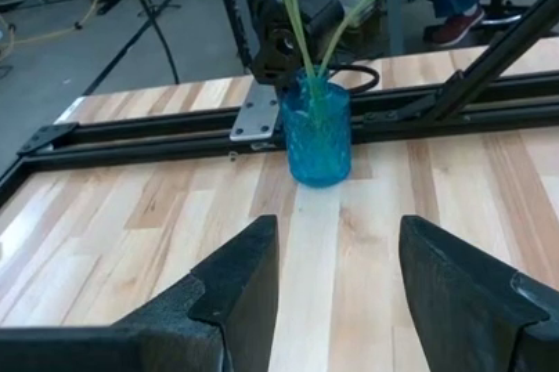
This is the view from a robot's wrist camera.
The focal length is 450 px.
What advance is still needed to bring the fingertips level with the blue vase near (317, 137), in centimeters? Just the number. 30.1
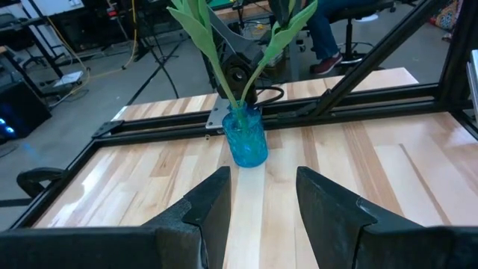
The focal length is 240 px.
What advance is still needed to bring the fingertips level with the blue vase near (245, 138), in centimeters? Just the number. 27.1
